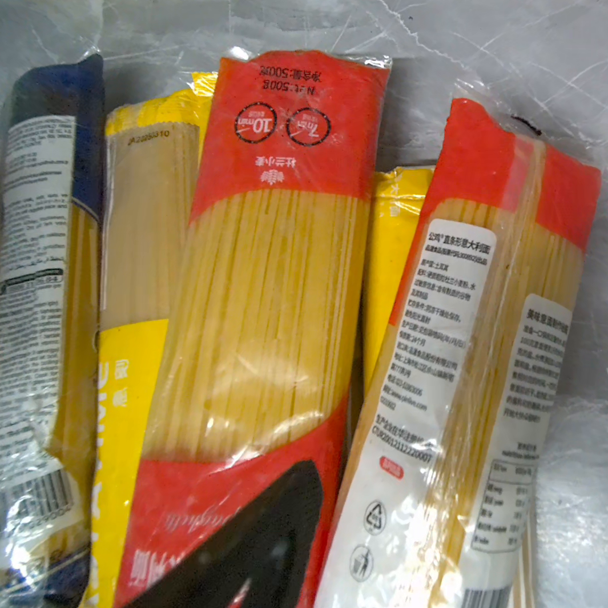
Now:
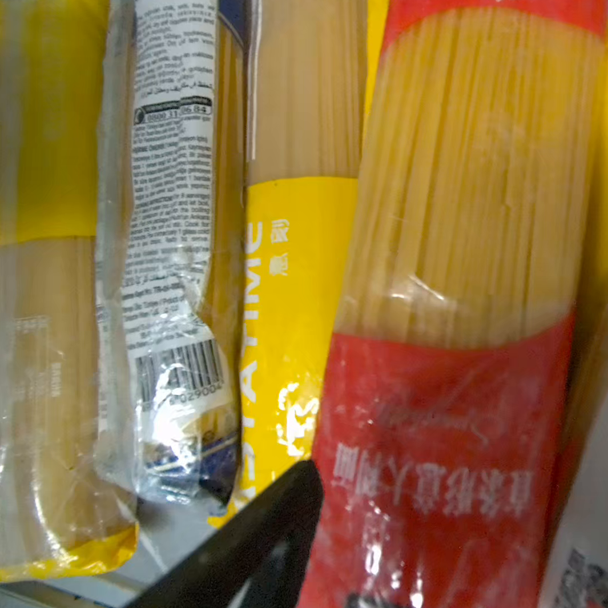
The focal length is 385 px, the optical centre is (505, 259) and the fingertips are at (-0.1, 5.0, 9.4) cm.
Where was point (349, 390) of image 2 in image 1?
[147, 505]
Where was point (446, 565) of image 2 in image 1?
out of view
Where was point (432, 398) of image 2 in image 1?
[208, 503]
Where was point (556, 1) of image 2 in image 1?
[319, 178]
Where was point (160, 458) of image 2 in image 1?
[9, 581]
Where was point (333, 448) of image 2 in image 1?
[132, 554]
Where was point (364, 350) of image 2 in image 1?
[160, 471]
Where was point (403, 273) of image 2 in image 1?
[195, 404]
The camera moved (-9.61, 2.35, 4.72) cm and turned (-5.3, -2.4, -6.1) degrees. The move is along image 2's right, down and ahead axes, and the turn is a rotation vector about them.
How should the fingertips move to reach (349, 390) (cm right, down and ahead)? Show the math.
In image 1: (147, 505)
Lens distortion: small
Corrected for the turn = (147, 505) rotated by (5.3, 2.4, 6.1) degrees = (171, 415)
Shift in x = 171 - 349 = -178 px
Pixels from centre = 171 - 505 = -334 px
Depth = (focal length * move right - pixels from centre * move ahead) / shift = (385 * (-9.61) - (-334) * 4.72) / (-178) = (-3699.85 - (-1576.48)) / (-178) = -2123.37 / (-178) = 11.9 cm
Right of the camera: about -4.9 cm
Down from the camera: about 3.8 cm
Offset = (right, down, depth) - fingertips = (-4.9, 3.8, 11.9) - (-0.1, 5.0, 9.4) = (-4.8, -1.2, 2.5) cm
If I closed now, would that point be between the fingertips? no
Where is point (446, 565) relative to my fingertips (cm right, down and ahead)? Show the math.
In image 1: out of view, so can't triangulate
Estimated depth: about 10.5 cm
Right of the camera: about -1.6 cm
Down from the camera: about 7.9 cm
Offset = (right, down, depth) - fingertips = (-1.6, 7.9, 10.5) - (-0.1, 5.0, 9.4) = (-1.5, 2.9, 1.1) cm
If I closed now, would that point be between the fingertips? no
